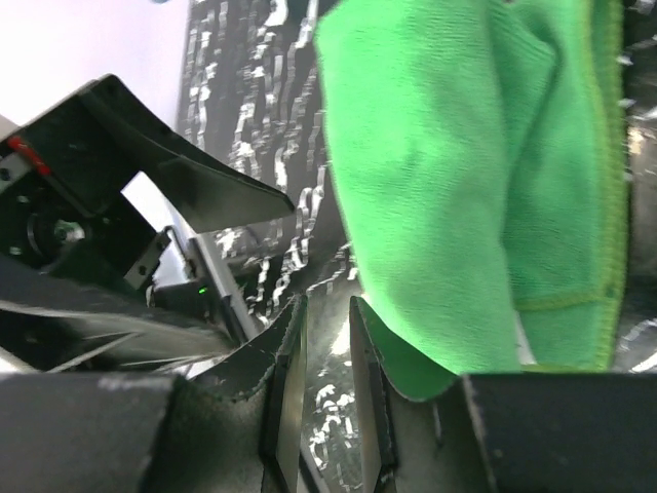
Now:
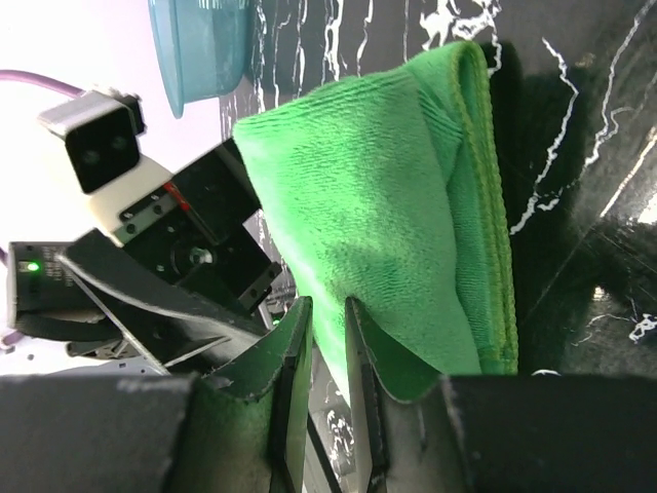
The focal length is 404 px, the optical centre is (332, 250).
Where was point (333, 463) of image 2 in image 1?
[316, 448]
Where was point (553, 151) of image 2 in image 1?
out of view
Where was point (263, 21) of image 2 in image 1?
out of view
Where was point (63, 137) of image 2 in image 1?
out of view
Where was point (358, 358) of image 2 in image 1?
on the gripper
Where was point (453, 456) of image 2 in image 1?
on the gripper
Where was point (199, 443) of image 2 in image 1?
on the gripper
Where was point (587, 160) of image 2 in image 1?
out of view
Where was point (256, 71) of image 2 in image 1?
out of view
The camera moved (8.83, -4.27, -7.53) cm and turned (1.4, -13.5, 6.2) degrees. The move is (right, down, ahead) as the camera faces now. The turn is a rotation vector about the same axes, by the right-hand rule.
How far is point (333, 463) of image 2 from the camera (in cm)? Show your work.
Same point in image 1: (316, 448)
Lens distortion: small
Corrected for the turn = (316, 448) rotated by (-1.4, 13.5, -6.2) degrees = (436, 461)
Disparity in x = 436 - 333 = 103 px
Pixels from centre = 436 - 332 = 104 px
Depth = (focal length × move right - pixels from centre × move ahead) / disparity = (404 × 8.83 - 104 × (-7.53)) / 103 = (3567.32 - (-783.12)) / 103 = 4350.44 / 103 = 42.2 cm
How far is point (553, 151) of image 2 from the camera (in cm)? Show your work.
Same point in image 1: out of view, so can't triangulate
Depth ≈ 12.7 cm
